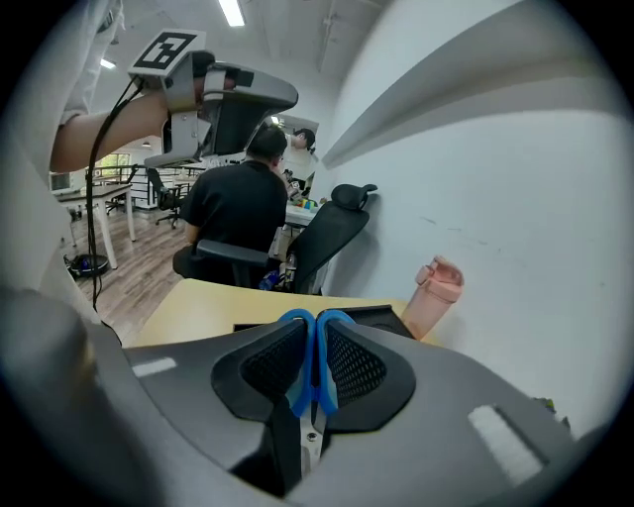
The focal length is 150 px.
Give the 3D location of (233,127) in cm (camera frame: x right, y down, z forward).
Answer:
(-9.6, -13.7, 12.7)

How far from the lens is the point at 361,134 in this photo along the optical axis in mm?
943

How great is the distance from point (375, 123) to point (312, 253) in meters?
0.870

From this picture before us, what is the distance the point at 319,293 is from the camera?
124.9cm

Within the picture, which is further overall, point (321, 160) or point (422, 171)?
point (321, 160)

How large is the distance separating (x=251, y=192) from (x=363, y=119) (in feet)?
2.568

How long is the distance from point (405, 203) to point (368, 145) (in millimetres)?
679

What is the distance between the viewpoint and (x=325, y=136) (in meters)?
2.081

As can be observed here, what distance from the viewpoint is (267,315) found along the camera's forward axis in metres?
0.260

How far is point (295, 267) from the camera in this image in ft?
2.577

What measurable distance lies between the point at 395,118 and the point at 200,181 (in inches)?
38.48

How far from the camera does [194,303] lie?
0.731ft

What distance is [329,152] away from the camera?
1672 mm

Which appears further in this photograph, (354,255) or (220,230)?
(354,255)

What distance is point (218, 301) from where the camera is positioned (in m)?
0.249

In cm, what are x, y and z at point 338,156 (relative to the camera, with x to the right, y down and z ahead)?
(24.9, -116.1, 170.4)

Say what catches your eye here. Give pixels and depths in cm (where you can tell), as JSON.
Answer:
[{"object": "scissors", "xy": [315, 347]}, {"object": "container", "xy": [385, 318], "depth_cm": 22.2}]

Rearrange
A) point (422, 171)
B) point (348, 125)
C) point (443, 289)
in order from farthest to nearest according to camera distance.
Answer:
point (348, 125)
point (422, 171)
point (443, 289)
